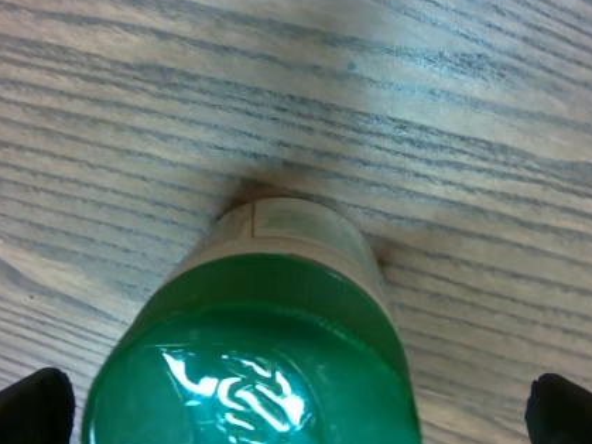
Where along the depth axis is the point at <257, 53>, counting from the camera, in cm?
around 14.6 cm
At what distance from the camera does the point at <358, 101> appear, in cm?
around 14.8 cm
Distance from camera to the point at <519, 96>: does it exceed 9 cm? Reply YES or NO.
YES
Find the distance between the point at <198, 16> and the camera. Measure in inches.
around 5.7 in
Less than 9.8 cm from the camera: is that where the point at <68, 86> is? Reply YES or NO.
NO
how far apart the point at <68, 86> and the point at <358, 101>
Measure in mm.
around 95 mm
